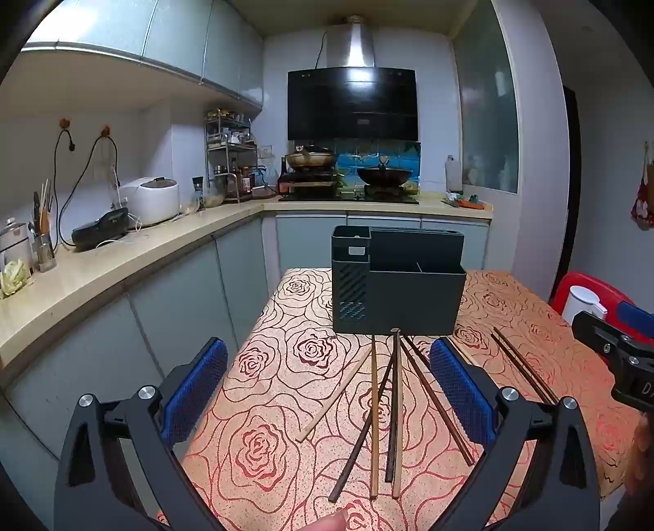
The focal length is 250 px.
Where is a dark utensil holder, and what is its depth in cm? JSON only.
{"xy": [403, 279], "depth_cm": 36.0}
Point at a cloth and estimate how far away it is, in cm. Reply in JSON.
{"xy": [257, 478], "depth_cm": 17.7}
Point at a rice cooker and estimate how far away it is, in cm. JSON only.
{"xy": [151, 199], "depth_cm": 83.2}
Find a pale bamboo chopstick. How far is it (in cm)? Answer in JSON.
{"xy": [307, 430], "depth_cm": 23.5}
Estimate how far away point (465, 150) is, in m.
1.382
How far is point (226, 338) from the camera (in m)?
0.963
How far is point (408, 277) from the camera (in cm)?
35.7
